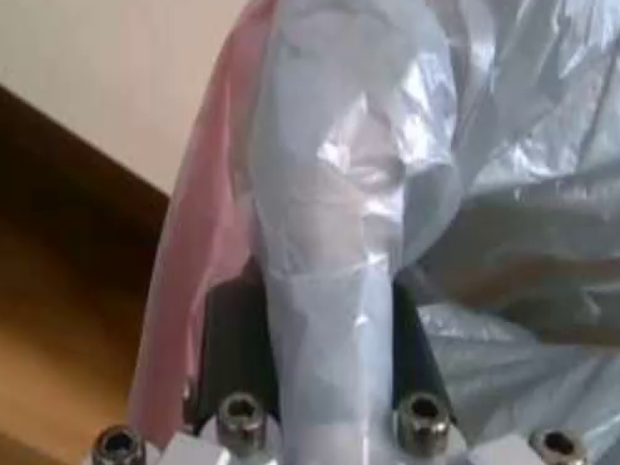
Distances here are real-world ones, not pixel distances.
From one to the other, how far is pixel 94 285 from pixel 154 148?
285 mm

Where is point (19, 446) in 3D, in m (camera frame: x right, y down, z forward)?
(-0.224, 0.124, 0.445)

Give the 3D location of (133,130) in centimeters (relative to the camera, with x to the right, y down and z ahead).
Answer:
(-10.3, -4.4, 34.6)

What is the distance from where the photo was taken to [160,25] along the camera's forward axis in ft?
1.05

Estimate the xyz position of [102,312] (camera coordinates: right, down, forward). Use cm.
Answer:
(-20.6, 5.9, 58.3)

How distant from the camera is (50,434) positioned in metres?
0.47

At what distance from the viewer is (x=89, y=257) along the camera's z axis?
61.7cm

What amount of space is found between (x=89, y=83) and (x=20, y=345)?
24.5cm

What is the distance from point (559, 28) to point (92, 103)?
27.5 centimetres

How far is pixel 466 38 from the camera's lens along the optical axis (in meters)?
0.12

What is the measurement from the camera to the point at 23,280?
538mm

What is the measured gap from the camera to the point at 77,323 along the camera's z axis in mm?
552

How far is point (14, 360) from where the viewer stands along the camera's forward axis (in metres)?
0.48

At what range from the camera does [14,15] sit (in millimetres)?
308

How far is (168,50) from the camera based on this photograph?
1.076 ft

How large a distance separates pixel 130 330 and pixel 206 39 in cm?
33.1
